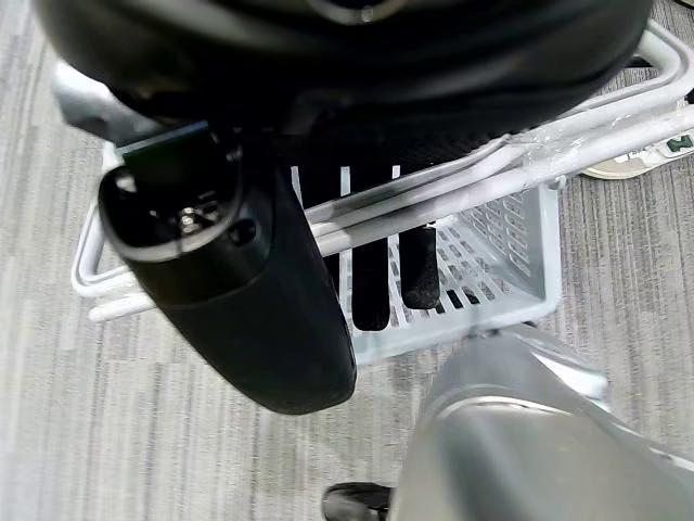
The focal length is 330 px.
**Distance of the spot at (x=22, y=396) relative to the spot at (x=472, y=477) in centimeters?**
about 102.3 centimetres

**What's the camera's distance to the spot at (x=604, y=290) in centimeters?**
about 62.1 centimetres

**If I'm looking through this camera, how far away is the spot at (x=472, y=477) in centimeters?**
about 12.3 centimetres

**From the camera's point of view, is the spot at (x=500, y=155) or the spot at (x=22, y=396) farther away?**
the spot at (x=22, y=396)

**Now determine: the spot at (x=22, y=300) or the spot at (x=415, y=165), which is farther from the camera?**
the spot at (x=22, y=300)

